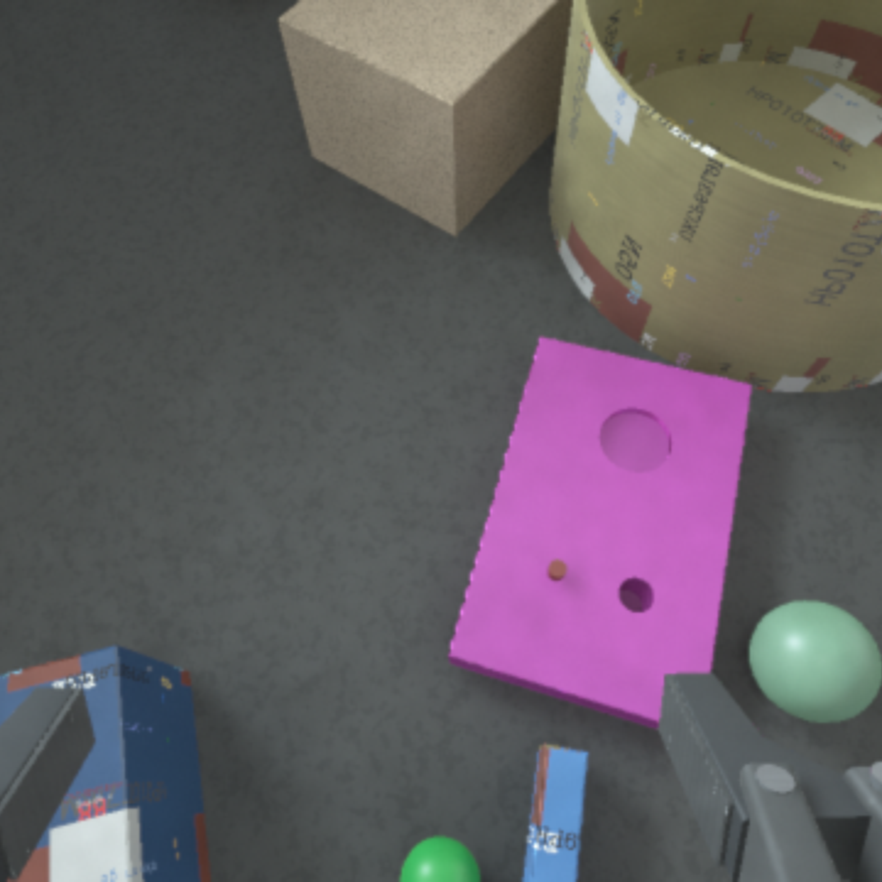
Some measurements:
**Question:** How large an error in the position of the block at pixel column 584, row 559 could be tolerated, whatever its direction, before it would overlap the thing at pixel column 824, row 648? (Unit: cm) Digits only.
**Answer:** 1.4

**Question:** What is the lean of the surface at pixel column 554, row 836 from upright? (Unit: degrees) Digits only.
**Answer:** 90

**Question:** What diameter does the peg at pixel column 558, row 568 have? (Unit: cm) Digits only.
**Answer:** 0.7

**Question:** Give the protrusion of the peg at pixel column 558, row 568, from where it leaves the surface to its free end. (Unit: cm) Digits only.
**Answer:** 0.7

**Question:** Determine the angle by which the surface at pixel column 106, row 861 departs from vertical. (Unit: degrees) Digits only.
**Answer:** 90

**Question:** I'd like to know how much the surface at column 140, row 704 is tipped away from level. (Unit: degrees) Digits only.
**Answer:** 90

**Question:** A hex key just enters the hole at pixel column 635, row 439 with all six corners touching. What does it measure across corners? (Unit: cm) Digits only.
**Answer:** 3.0

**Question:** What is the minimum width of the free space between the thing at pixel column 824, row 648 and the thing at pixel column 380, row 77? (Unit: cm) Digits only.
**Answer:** 23.6

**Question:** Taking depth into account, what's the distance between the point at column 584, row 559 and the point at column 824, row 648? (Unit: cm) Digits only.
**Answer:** 8.6

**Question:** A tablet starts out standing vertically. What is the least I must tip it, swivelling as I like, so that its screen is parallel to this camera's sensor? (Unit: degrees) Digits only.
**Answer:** 65

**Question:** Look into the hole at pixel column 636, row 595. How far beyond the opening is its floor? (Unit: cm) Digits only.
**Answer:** 2.1

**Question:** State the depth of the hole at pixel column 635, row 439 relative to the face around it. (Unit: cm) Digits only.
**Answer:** 0.4

